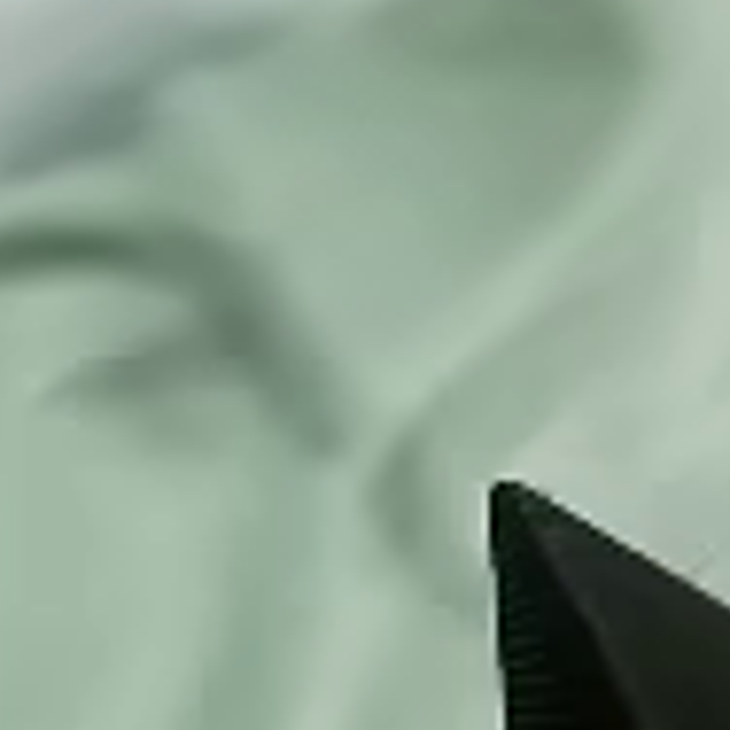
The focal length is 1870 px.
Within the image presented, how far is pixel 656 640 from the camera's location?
0.096 metres

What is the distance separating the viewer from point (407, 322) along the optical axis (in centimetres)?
37.9

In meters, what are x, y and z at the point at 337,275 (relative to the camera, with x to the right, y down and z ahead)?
(-0.005, -0.018, 0.371)

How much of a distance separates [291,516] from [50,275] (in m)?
0.070

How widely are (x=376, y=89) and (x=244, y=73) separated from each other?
2.9 cm

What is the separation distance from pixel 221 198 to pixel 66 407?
0.164 ft

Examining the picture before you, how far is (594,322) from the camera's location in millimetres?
400

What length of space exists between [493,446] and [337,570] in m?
0.043

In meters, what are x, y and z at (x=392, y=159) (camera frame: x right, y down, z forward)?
(0.005, -0.041, 0.372)

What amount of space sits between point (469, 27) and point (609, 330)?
0.239ft

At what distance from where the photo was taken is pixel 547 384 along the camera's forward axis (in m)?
0.396

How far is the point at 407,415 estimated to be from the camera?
0.382 m

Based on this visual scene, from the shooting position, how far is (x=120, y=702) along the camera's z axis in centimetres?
35.8

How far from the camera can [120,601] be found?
1.169ft

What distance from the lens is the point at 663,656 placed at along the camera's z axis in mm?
94

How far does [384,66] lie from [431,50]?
11 millimetres

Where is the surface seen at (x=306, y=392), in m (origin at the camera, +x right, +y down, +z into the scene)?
(-0.012, 0.005, 0.370)

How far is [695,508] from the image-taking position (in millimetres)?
418
